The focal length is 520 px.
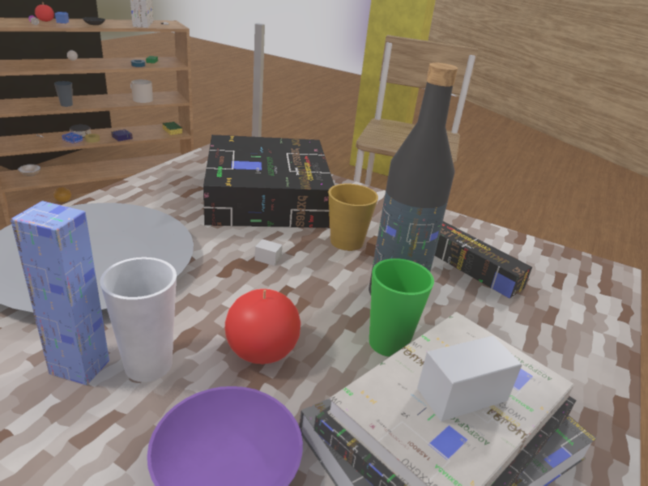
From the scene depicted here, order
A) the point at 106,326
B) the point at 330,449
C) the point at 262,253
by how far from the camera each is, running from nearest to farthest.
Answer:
the point at 330,449
the point at 106,326
the point at 262,253

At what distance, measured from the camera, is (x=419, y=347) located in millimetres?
513

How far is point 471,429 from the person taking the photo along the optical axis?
431mm

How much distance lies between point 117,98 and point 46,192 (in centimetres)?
63.1

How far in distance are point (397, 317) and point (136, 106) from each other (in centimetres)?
206.4

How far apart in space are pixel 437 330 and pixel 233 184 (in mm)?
399

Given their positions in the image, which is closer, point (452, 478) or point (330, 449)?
point (452, 478)

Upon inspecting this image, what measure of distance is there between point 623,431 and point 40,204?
61.2cm

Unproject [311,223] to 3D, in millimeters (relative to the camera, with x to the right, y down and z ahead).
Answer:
(-20, -32, 831)

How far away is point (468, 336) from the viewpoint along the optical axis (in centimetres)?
53.4

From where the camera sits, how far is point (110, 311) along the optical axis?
482mm

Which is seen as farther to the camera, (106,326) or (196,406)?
(106,326)

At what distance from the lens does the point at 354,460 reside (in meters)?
0.430

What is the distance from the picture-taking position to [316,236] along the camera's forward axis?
81.5cm

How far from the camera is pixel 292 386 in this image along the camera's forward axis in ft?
1.787

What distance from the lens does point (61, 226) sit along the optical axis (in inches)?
16.98

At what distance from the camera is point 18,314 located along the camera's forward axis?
0.598 m

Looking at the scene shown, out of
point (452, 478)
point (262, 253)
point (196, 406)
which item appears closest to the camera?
point (452, 478)

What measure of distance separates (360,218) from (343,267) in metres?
0.076

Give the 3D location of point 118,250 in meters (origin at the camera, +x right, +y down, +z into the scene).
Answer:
(-0.286, 0.011, 0.721)

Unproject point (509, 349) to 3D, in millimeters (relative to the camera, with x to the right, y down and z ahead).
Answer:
(188, 108, 523)

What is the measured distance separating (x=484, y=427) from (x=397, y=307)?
6.10 inches

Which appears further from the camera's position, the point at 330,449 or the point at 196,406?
the point at 196,406
